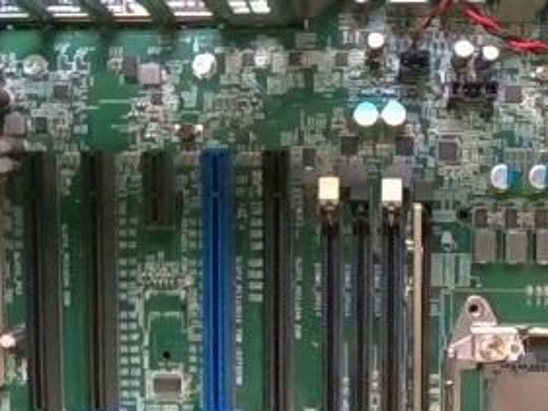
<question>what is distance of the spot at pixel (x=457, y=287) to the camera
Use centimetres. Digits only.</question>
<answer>25.8</answer>
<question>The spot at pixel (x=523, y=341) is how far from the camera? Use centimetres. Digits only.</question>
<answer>25.3</answer>
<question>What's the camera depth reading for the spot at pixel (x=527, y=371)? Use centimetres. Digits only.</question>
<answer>25.1</answer>
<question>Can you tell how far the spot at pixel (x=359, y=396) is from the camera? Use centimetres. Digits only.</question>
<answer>25.8</answer>
